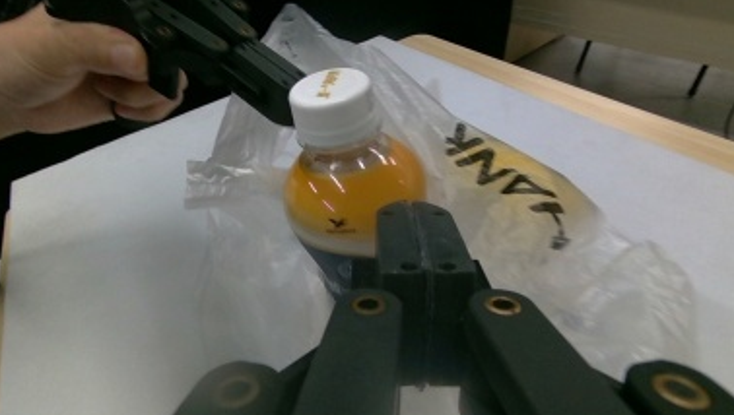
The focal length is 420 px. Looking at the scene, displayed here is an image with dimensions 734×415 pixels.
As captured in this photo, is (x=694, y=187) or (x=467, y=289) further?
(x=694, y=187)

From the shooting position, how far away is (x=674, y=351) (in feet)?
0.723

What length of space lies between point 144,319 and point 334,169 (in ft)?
0.734

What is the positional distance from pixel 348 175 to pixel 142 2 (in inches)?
5.06

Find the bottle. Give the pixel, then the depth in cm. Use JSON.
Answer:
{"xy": [350, 173], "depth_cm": 15.5}

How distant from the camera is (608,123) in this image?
38.9 cm

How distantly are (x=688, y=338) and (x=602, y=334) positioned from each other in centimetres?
4.2

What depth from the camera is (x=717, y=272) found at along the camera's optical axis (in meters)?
0.250

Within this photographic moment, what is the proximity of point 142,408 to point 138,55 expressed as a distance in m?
0.198

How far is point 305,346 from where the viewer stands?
261 millimetres

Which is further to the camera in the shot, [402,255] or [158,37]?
[158,37]

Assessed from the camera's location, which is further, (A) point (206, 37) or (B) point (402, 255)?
(A) point (206, 37)

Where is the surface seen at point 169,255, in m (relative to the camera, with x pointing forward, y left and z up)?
(0.343, 0.160, -0.039)

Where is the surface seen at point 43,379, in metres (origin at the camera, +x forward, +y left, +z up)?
(0.275, 0.211, -0.112)

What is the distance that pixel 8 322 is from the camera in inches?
12.55

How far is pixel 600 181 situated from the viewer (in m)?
0.328

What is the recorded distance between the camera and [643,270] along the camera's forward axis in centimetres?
25.7

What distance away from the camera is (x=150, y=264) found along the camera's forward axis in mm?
339
